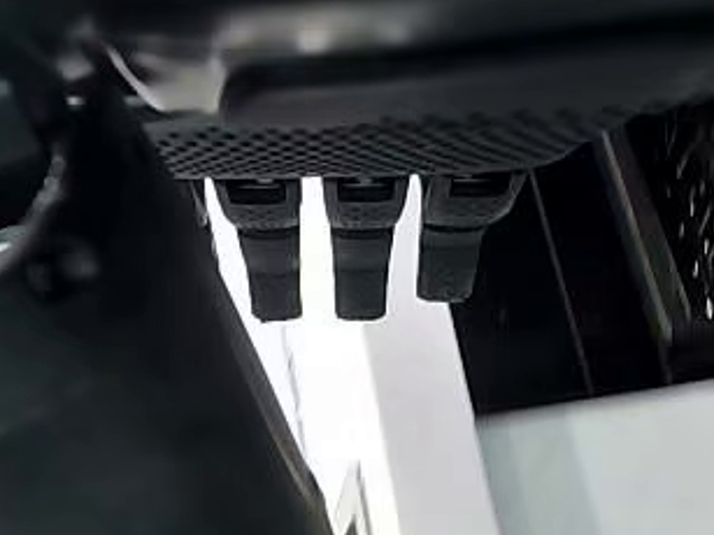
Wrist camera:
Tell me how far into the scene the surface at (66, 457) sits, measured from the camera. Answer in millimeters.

48

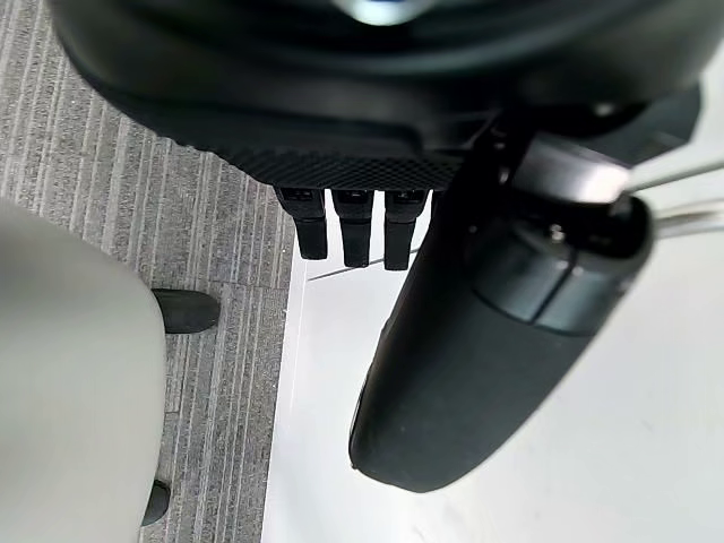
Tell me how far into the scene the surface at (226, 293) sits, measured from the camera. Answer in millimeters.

590

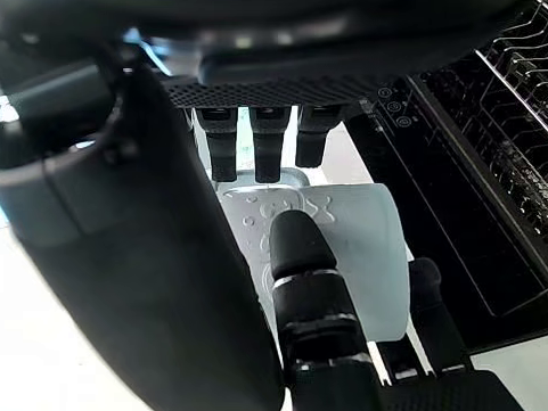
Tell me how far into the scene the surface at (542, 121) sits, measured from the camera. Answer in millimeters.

404

